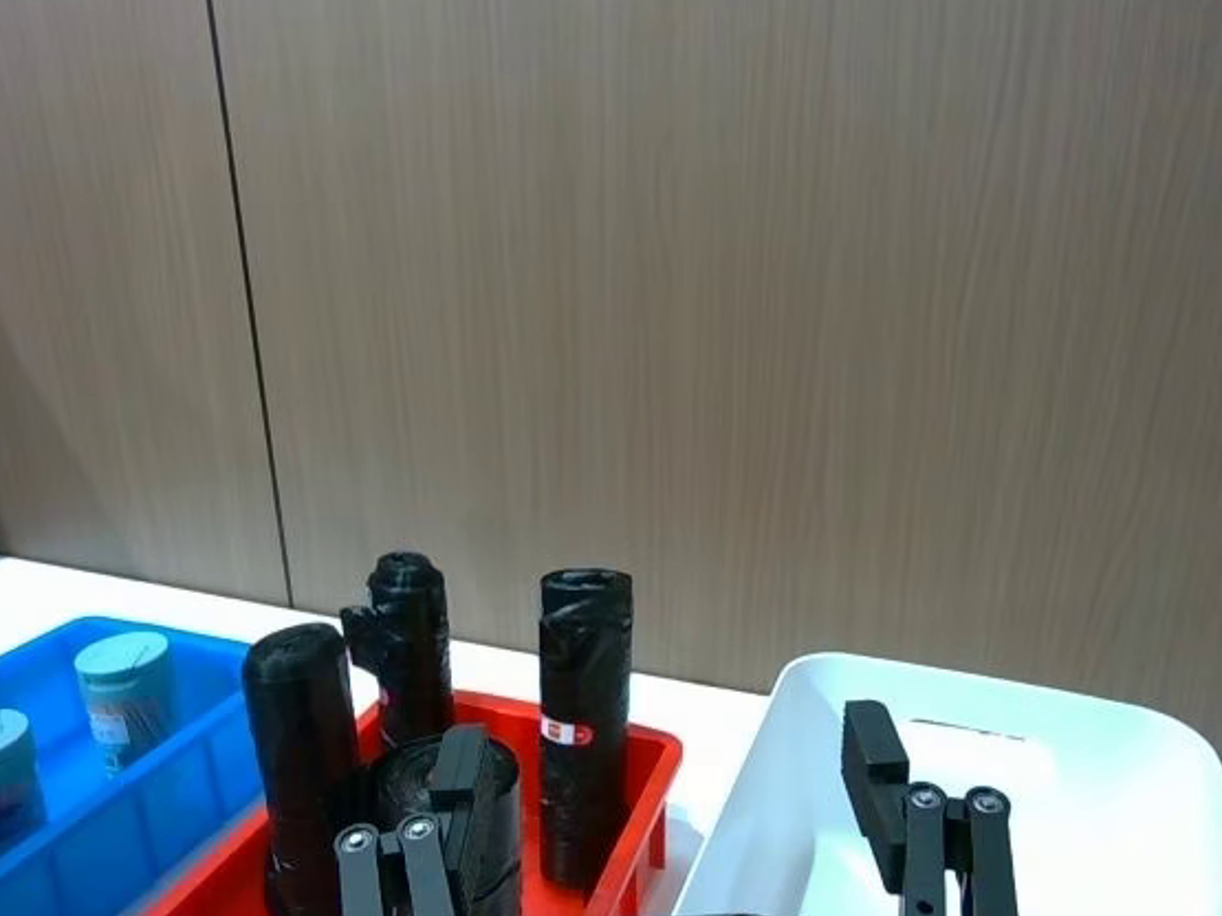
* **the black roll located at 586,626_width:** 4.1 cm.
* **the black roll located at 586,626 longest dimension:** 16.3 cm.
* **the black roll located at 586,626 camera depth:** 41.0 cm.
